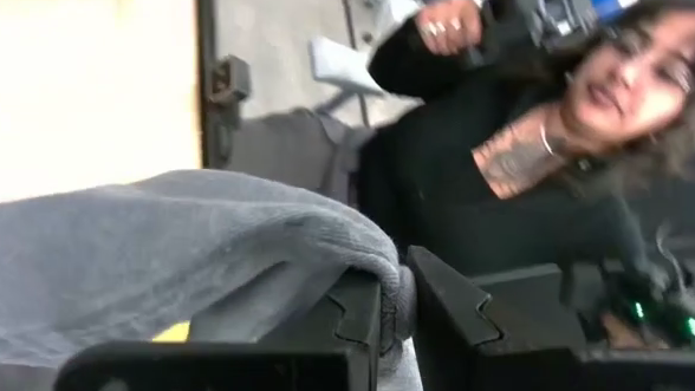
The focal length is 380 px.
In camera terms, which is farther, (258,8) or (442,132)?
(258,8)

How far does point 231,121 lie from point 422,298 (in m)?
0.439

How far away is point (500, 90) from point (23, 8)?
594 millimetres

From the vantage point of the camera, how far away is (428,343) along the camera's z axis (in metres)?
0.064

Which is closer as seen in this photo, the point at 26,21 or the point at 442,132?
the point at 26,21

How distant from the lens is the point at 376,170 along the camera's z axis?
0.739 m

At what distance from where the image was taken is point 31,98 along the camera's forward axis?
0.317 meters

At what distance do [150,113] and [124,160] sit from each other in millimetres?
64

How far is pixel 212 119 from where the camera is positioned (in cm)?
45.6

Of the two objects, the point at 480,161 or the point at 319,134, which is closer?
the point at 480,161

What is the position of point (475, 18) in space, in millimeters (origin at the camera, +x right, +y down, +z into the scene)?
(169, -233, 502)

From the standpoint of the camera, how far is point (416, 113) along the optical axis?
69.7cm

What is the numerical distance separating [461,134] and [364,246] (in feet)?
1.908

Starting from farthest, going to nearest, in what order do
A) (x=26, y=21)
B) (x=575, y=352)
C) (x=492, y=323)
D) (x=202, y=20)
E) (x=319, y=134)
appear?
(x=319, y=134) → (x=202, y=20) → (x=26, y=21) → (x=492, y=323) → (x=575, y=352)

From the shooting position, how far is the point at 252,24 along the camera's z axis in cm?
194.4

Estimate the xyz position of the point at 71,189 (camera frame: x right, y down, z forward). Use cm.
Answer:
(-23.7, -0.5, 32.4)

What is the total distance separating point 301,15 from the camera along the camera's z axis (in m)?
2.349

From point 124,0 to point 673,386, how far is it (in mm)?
521

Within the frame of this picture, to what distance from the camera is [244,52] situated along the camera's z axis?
184.4 cm

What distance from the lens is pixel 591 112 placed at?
491 mm

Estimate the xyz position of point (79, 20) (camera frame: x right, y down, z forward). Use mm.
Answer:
(-261, -170, 368)

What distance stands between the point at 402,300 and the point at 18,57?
399mm

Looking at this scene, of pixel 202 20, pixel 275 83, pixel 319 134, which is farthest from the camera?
pixel 275 83
